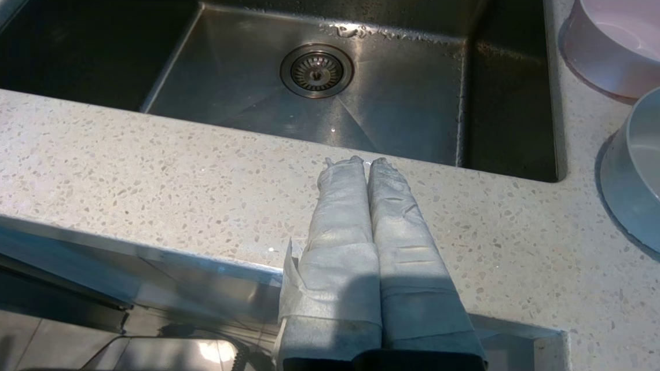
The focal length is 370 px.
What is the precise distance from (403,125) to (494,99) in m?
0.125

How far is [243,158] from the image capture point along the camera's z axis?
0.250 meters

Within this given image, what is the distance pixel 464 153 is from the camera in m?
0.470

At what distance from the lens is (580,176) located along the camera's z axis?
0.811 ft

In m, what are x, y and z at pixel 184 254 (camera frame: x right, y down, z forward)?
(-0.085, 0.041, 0.218)

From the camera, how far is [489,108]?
41.6 centimetres

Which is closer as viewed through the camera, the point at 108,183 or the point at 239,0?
the point at 108,183

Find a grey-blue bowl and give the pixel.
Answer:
[653, 173]

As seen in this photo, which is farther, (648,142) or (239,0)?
(239,0)

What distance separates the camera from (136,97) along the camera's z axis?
1.689 feet

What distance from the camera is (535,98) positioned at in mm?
308

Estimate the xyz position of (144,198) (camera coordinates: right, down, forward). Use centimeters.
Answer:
(-11.8, 0.9, 23.5)

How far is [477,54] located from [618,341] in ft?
1.342

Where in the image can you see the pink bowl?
(630, 38)

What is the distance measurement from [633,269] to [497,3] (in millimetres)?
363

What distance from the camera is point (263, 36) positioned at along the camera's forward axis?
0.582m

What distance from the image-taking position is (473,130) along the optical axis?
456 millimetres

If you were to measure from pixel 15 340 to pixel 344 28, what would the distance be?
0.997 meters

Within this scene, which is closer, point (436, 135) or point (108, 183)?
point (108, 183)
